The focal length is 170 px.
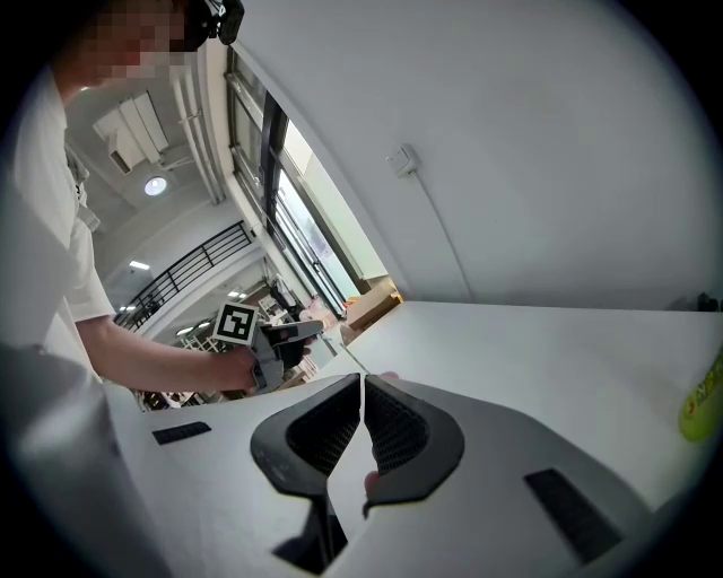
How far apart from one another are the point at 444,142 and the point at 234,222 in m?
5.91

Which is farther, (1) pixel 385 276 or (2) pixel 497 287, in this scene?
(1) pixel 385 276

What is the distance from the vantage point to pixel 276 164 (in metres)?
1.60

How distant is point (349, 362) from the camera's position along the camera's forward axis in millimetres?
598

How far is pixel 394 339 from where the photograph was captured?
0.58 m

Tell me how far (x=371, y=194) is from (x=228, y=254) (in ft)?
17.67

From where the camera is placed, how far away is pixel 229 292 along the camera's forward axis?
4.61m

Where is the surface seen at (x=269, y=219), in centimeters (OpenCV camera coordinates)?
(-175.3, -133.6, 283.5)

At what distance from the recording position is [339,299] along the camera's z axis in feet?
8.21

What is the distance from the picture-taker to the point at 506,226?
0.36m

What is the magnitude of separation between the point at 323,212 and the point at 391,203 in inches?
47.12

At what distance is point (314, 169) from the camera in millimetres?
1288

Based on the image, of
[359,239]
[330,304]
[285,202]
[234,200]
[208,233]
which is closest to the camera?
[359,239]

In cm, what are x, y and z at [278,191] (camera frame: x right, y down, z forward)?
(-118.7, -139.8, 206.0)

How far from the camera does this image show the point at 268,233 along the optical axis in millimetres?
3725

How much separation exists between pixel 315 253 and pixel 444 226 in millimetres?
2015

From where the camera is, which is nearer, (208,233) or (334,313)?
(334,313)

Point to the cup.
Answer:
(385, 379)
